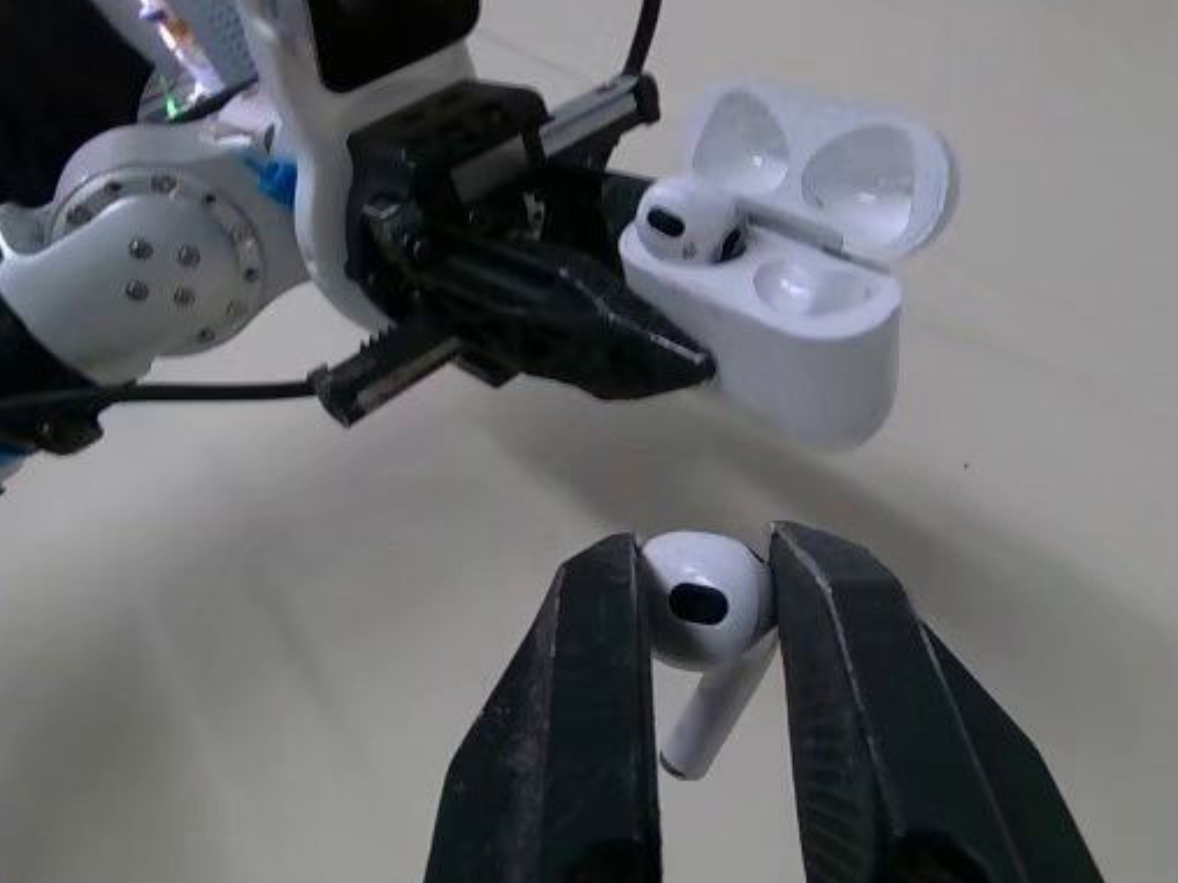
Prompt: Which thirds line would the lid have to cross the centre of the frame to reach: left or right?
A. left B. right
Response: A.

Prompt: With x increasing rightward, is the step dx from the lid to the image centre positive?
A. yes B. no
Response: B.

